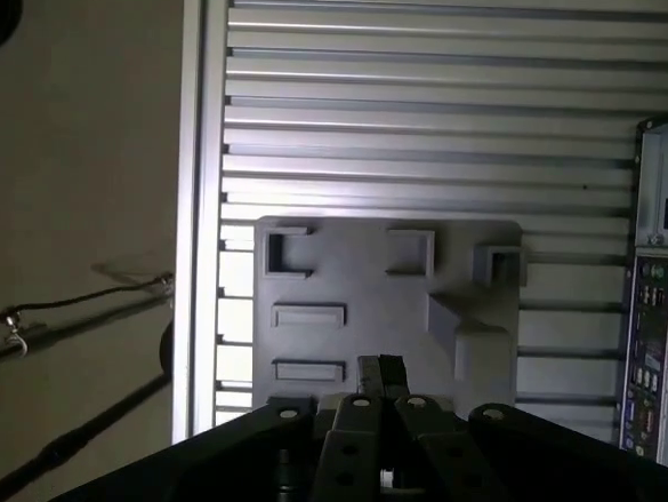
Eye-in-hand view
Relative to the camera, the spot at pixel x=70, y=58 sits at a depth of 1.15 m.
From the camera's viewpoint, the farther of the spot at pixel x=526, y=180 and the spot at pixel x=329, y=488 is the spot at pixel x=526, y=180.
Seen from the camera, the spot at pixel x=157, y=438 lies further off than the spot at pixel x=610, y=204 by about 0.82 m.
Of the two, the spot at pixel x=247, y=436 and the spot at pixel x=9, y=455, the farther is the spot at pixel x=9, y=455.
